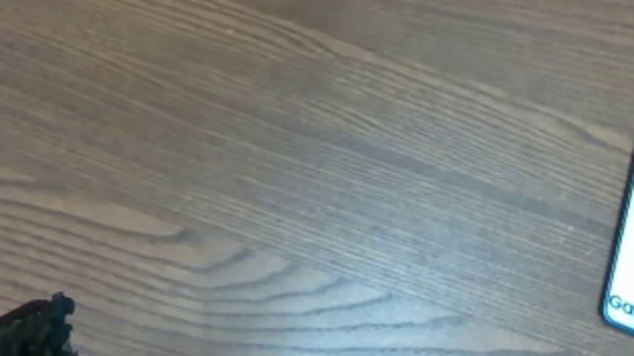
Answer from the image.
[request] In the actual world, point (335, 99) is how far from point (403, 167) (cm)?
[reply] About 6.7 cm.
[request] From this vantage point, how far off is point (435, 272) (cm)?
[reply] 42.6 cm.
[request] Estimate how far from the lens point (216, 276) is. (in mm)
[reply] Roughly 414 mm from the viewpoint.
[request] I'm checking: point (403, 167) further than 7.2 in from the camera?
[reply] Yep.
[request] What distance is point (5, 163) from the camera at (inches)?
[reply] It's about 16.6 in away.
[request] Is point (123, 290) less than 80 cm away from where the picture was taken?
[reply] Yep.
